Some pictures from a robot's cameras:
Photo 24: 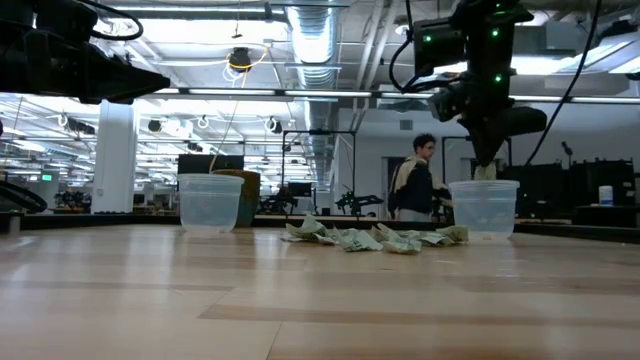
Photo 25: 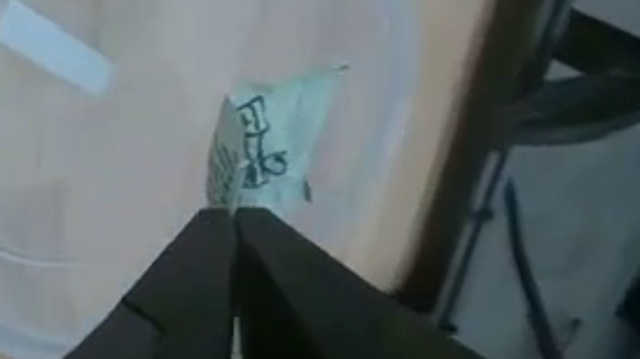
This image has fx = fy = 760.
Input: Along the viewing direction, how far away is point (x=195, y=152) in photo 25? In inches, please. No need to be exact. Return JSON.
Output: {"answer_in": 11}
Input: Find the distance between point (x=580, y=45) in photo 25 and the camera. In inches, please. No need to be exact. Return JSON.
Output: {"answer_in": 14}
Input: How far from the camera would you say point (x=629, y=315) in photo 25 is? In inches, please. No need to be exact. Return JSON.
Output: {"answer_in": 126}
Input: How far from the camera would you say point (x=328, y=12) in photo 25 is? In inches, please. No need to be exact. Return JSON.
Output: {"answer_in": 11}
